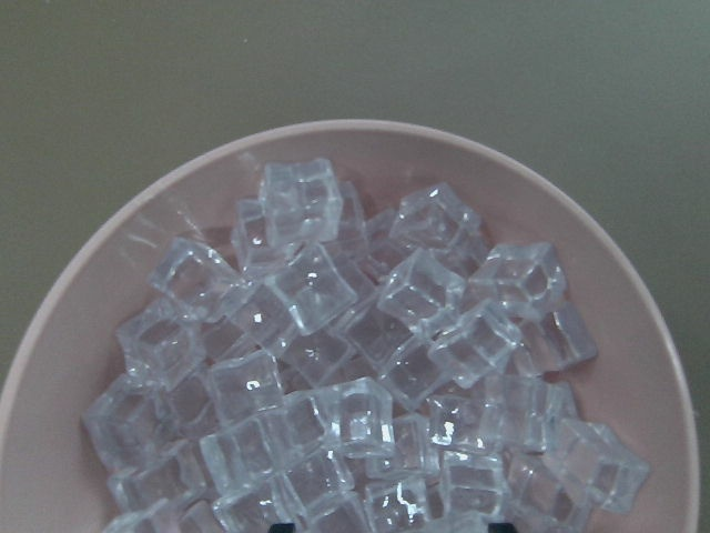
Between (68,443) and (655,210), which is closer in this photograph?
(68,443)

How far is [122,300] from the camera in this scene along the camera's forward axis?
170 millimetres

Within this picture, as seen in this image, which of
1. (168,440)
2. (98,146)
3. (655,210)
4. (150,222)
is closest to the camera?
(150,222)

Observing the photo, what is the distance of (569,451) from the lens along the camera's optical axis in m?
0.18

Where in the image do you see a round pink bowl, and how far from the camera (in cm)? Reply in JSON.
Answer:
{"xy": [68, 334], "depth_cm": 15.0}

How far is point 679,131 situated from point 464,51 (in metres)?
0.13

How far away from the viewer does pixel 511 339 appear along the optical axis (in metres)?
0.19

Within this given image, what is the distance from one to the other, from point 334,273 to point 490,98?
0.15m

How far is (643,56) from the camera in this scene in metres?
0.29

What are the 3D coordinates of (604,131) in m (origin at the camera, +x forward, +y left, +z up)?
(0.279, -0.134, 0.075)

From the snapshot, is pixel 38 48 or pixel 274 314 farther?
pixel 38 48

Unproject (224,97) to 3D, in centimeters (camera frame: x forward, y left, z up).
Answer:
(25.9, 6.6, 8.6)

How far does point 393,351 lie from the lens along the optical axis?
19.5 cm

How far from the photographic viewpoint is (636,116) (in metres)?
0.28

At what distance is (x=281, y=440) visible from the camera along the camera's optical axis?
0.622ft

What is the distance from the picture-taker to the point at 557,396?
18.7 cm

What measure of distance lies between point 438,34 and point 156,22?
146 mm

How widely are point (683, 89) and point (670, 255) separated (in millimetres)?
98
